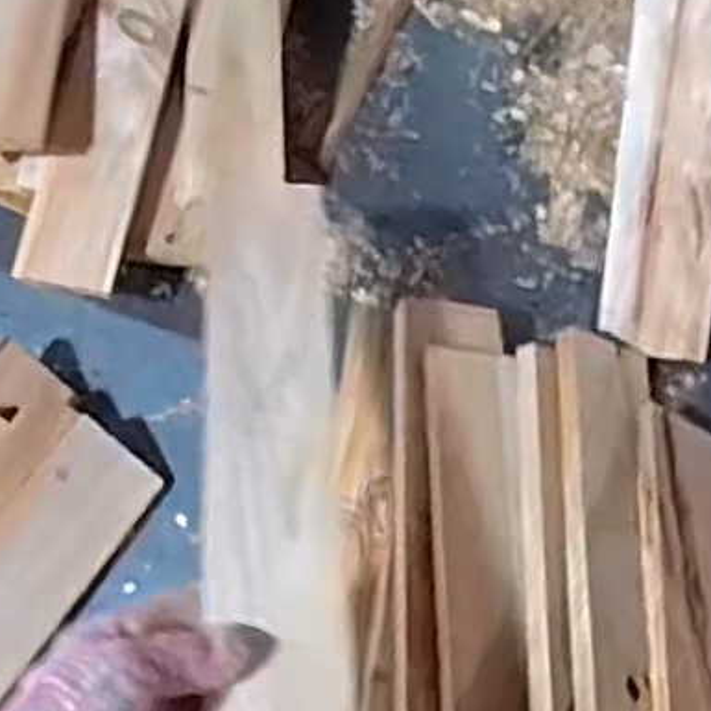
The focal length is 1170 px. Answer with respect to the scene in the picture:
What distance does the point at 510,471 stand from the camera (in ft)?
2.25

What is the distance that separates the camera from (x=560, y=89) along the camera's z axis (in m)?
0.89

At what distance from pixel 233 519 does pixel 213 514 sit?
0.034 ft

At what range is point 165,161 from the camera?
2.657 ft

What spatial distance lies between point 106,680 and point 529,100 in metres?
0.58

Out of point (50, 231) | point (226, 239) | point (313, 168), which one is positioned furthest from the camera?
point (313, 168)

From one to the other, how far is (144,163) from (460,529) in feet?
1.09

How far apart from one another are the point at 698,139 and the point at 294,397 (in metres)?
0.30

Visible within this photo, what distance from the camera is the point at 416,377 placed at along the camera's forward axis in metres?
0.72

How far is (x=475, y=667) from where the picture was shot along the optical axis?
0.64 metres

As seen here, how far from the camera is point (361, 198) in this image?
852 mm

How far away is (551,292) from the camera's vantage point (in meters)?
0.81

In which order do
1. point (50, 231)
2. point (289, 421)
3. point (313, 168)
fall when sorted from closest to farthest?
point (289, 421), point (50, 231), point (313, 168)

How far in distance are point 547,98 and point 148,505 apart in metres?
0.43

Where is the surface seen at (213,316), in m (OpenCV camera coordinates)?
(-0.079, -0.021, 0.639)

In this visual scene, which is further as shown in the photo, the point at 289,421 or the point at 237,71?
the point at 237,71

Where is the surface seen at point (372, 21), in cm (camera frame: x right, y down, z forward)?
(1.3, -26.7, 93.3)

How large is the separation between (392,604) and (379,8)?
19.68 inches

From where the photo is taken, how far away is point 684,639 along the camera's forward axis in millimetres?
584

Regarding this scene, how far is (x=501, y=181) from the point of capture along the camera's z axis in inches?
33.77

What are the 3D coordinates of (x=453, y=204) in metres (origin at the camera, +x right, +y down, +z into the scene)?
(0.070, -0.109, 0.850)

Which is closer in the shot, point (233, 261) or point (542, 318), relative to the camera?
point (233, 261)

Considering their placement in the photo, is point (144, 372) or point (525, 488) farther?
point (144, 372)
